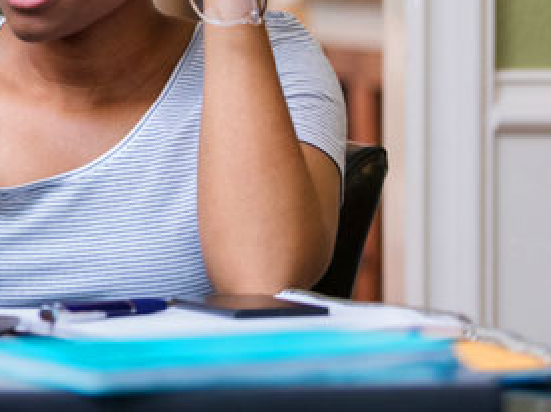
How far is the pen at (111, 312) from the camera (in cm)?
330.9
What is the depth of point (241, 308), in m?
3.27
